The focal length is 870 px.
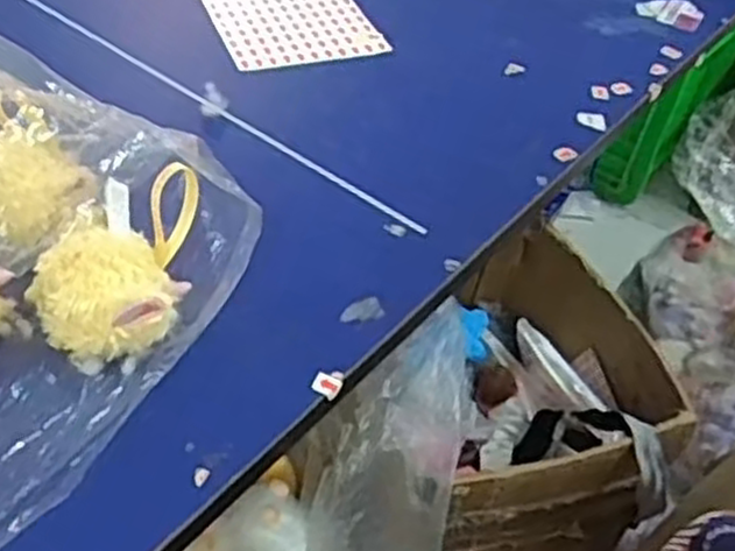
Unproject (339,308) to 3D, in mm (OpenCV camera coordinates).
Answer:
(-13, 14, 390)

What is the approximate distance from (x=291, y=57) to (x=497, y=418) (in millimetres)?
440

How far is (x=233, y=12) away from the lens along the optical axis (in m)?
0.554

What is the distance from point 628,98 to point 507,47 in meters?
0.080

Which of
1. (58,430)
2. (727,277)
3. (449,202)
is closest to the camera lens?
(58,430)

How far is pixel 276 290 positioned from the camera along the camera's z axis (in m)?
0.387

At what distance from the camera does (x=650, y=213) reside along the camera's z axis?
1320 millimetres

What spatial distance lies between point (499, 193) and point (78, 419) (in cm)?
24.6

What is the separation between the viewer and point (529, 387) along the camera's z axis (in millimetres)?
860

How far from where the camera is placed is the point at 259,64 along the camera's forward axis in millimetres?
520

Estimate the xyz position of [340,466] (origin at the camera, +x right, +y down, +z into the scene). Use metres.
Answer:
(-0.022, 0.148, 0.682)

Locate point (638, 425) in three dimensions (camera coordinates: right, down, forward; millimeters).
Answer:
(216, 120, 732)

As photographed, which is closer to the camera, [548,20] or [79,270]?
[79,270]

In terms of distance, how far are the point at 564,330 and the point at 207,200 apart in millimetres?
620

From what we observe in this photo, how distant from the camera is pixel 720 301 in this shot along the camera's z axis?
3.537 ft

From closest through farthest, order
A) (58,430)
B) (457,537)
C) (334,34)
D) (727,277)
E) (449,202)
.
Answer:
(58,430) → (449,202) → (334,34) → (457,537) → (727,277)

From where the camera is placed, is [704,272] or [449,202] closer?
[449,202]

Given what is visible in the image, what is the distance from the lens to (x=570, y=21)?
599mm

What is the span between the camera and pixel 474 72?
1.771ft

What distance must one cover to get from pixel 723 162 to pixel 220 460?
67.5cm

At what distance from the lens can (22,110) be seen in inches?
15.05

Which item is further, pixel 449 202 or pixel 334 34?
pixel 334 34

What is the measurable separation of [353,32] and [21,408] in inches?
13.03
